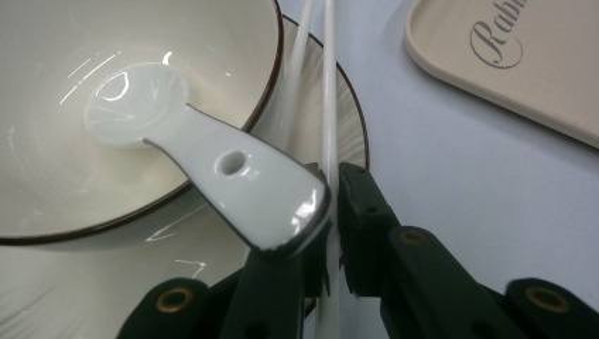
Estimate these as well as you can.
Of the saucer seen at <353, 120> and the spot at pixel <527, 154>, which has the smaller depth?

The saucer seen at <353, 120>.

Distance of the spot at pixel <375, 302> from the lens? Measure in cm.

12.3 cm.

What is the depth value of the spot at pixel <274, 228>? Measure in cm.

6.3 cm.

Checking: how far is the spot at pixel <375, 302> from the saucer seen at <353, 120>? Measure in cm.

7.4 cm.

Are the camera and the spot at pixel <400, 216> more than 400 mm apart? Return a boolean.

False

